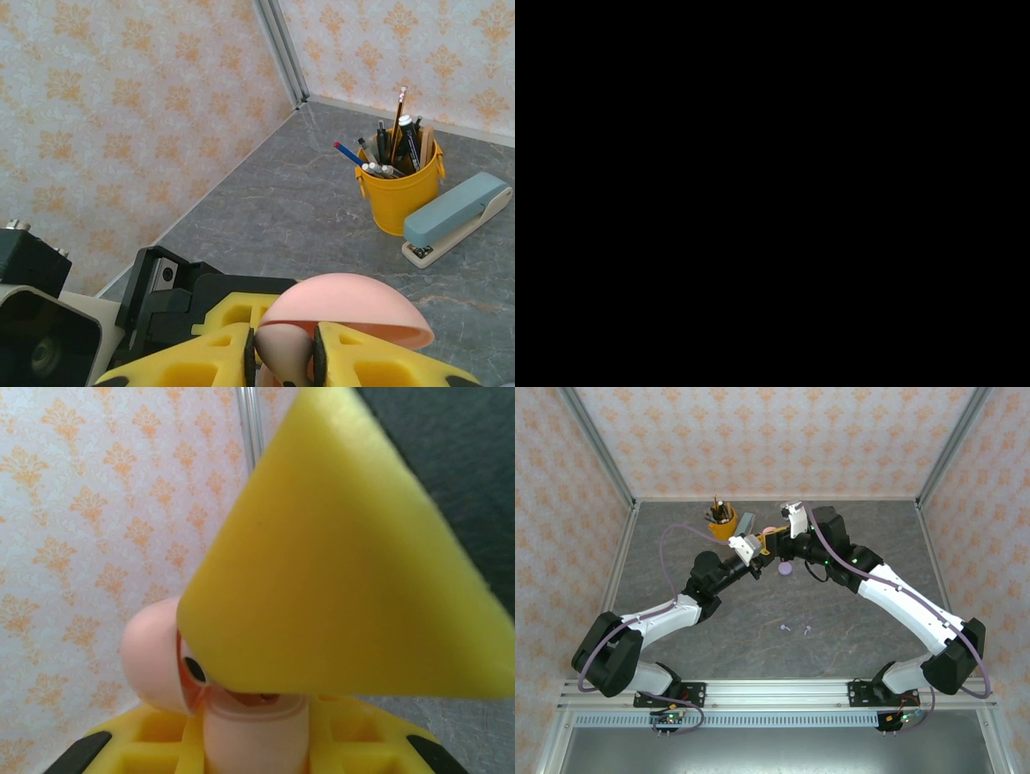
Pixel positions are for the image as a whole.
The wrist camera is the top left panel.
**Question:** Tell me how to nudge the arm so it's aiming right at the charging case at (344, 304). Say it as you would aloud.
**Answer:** Fifteen millimetres right / ten millimetres up

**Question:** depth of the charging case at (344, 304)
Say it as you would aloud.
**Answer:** Ninety-one millimetres

